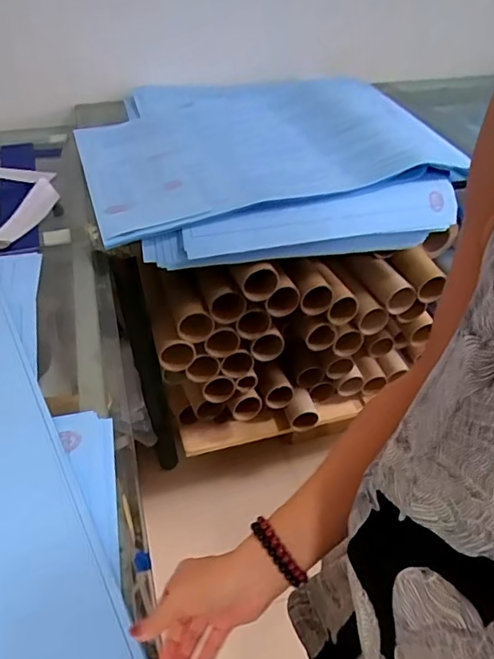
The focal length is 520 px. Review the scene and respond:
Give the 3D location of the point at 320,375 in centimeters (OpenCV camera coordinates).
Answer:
(21.1, 13.2, 149.0)

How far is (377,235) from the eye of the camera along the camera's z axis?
1.130m

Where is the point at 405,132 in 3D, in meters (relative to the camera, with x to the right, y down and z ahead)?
(0.355, -0.441, 1.158)

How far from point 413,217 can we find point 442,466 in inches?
38.21

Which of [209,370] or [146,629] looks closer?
[146,629]

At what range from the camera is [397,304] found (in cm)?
129.8

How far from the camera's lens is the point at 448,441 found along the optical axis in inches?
10.74

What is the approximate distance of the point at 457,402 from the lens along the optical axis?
0.269 meters

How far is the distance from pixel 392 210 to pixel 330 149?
20.8 centimetres

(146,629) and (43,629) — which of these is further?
(43,629)

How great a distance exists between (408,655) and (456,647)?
4.4 centimetres

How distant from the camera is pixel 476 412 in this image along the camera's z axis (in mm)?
257

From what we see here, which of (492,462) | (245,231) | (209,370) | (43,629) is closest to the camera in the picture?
(492,462)

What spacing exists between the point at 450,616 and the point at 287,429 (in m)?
1.267

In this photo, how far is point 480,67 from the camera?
4.984 ft

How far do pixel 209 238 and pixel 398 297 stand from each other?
1.775ft

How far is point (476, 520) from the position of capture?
0.260 meters

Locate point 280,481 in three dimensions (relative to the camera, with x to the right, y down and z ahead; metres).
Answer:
(0.114, 0.523, 1.785)

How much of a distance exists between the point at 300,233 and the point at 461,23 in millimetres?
813

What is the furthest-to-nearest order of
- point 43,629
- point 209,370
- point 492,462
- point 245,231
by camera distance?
point 209,370 > point 245,231 > point 43,629 > point 492,462

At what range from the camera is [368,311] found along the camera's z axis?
51.19 inches

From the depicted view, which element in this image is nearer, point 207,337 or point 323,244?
point 323,244

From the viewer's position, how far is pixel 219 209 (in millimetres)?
1032
